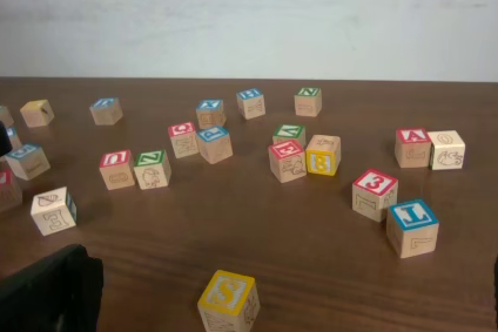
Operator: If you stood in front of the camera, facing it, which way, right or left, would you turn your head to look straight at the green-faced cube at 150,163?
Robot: right
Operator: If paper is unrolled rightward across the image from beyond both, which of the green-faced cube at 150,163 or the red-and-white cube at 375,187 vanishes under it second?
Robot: the red-and-white cube
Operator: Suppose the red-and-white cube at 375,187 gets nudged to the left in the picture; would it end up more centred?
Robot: yes
